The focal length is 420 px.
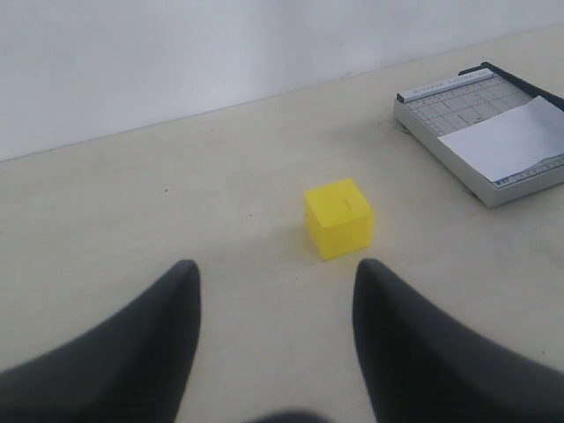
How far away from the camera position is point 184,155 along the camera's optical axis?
65.3cm

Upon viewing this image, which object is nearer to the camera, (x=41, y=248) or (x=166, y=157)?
(x=41, y=248)

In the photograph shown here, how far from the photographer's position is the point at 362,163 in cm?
61.3

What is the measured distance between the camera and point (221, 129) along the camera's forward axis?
692mm

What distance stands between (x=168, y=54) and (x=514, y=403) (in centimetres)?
65.8

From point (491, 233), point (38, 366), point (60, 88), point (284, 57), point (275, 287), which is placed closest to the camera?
point (38, 366)

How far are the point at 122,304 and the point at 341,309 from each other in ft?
0.80

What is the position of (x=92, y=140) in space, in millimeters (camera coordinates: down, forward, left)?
(-85, 695, 299)

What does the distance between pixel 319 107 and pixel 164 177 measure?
28.5 cm

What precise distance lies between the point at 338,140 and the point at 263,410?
398 mm

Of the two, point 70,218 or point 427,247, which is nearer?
point 427,247

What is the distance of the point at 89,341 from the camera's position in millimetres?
81

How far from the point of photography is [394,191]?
569mm

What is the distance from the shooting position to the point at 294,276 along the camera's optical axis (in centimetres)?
48.7

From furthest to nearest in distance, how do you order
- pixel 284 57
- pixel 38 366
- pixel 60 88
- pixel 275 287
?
1. pixel 284 57
2. pixel 60 88
3. pixel 275 287
4. pixel 38 366

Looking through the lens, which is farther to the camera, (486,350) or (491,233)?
(491,233)

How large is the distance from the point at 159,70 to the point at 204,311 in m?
0.38

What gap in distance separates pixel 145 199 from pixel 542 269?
1.625 ft

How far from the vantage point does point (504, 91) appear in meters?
0.65

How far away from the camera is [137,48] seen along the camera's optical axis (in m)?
0.62

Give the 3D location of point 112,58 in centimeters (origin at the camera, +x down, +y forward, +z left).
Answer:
(-19.4, 62.1, 23.7)

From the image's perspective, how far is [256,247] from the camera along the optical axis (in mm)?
520

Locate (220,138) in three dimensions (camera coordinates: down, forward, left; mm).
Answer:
(-86, 675, 88)
